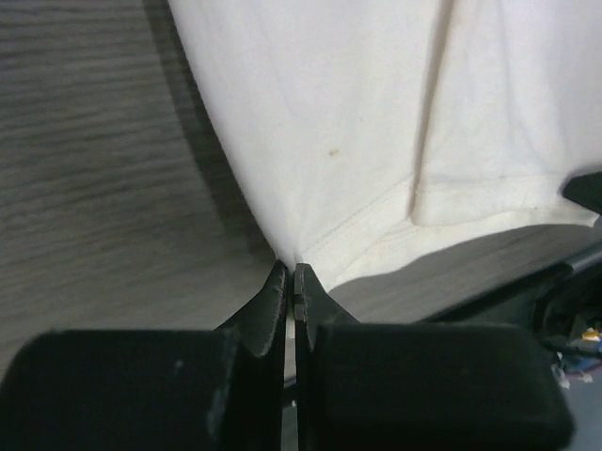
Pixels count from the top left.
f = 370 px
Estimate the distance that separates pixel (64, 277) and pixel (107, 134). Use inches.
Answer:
2.1 inches
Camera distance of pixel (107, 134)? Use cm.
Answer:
11.9 centimeters
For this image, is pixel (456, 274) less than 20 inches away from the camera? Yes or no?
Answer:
yes
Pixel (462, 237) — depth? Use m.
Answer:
0.208 meters
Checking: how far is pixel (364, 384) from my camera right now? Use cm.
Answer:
3.1 centimeters
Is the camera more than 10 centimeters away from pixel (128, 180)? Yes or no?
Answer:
yes
